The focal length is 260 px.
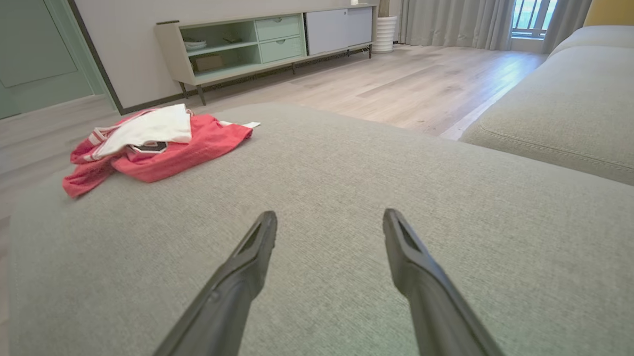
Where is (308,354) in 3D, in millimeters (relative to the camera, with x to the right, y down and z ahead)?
(-5, 95, 135)

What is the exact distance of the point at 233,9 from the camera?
2.174 meters

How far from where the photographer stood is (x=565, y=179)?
0.808 feet

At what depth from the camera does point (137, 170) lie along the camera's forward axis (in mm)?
313

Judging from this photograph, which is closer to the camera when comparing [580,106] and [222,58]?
[580,106]

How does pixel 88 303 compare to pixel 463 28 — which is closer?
pixel 88 303

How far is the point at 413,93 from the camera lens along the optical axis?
1793 mm

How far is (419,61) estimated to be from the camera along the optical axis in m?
2.638

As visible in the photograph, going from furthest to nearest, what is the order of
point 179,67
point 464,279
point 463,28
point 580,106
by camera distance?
point 463,28 > point 179,67 > point 580,106 > point 464,279

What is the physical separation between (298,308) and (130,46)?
230.3 cm

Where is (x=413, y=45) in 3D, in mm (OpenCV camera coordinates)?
(1278, -1762, 3551)

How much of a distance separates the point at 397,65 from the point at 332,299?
2.801 m

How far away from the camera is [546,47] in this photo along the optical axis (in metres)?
2.637

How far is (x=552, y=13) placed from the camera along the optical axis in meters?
2.531

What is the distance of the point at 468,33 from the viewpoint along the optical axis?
122.37 inches

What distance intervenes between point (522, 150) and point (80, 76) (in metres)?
3.453

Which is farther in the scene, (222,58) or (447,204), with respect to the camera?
(222,58)

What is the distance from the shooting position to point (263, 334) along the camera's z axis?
0.148 metres

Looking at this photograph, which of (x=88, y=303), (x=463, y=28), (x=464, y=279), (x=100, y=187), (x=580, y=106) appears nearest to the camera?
(x=464, y=279)

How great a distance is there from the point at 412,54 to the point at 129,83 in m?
2.731

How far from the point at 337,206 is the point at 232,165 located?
6.10 inches

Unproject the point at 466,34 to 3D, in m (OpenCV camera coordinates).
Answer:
(1.774, -1.704, 3.131)

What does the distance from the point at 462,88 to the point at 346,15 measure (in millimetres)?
1327
